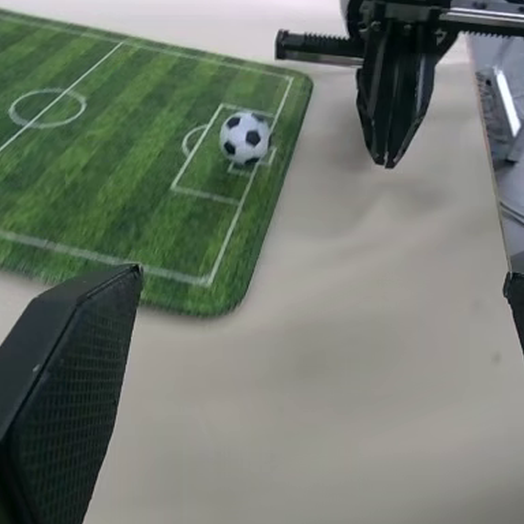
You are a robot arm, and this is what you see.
[request] How wide does the soccer ball at (246, 133) measure?
[reply] ~2.0 cm
[request] How far away does the soccer ball at (246, 133) sit from the point where this was shot?
[reply] ~22.2 cm
